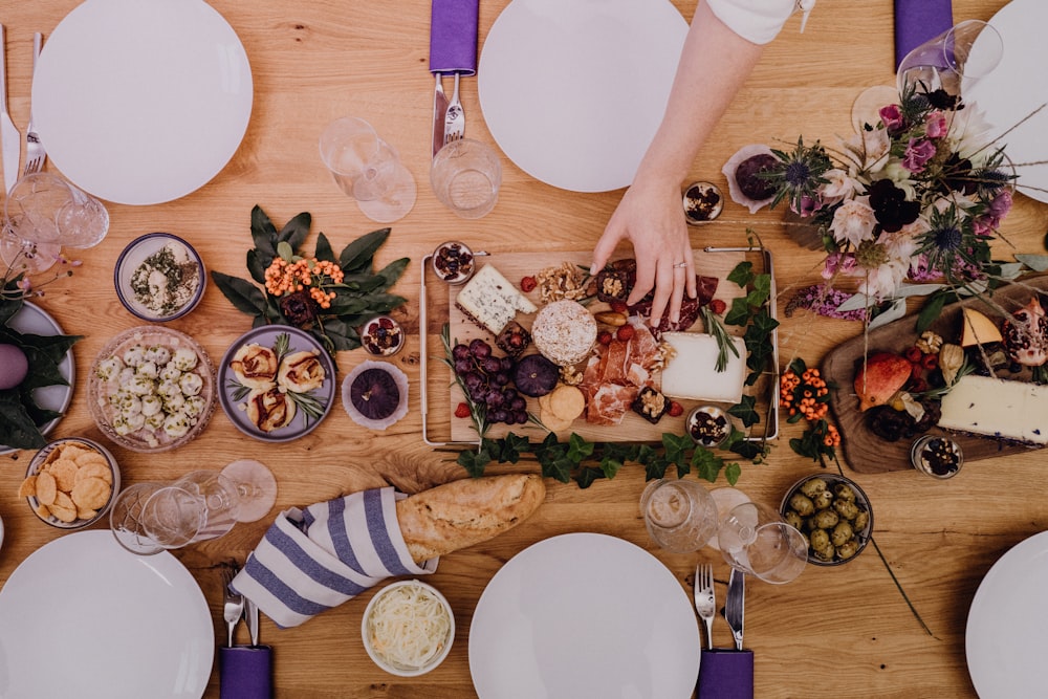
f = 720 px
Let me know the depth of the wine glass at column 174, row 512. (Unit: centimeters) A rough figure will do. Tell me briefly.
Estimated at 79cm.

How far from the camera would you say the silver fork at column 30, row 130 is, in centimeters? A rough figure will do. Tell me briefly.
Its depth is about 87cm.

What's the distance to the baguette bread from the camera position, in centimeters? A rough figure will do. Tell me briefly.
About 83cm.

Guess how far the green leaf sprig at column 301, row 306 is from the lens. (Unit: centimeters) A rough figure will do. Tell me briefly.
Around 84cm.

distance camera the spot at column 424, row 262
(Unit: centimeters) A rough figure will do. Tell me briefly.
It's about 87cm away.

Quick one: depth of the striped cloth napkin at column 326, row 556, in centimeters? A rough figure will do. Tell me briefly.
Around 83cm.

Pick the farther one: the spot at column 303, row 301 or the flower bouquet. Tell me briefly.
The farther one is the spot at column 303, row 301.

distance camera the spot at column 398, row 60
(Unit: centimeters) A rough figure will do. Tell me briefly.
The depth is 88cm.

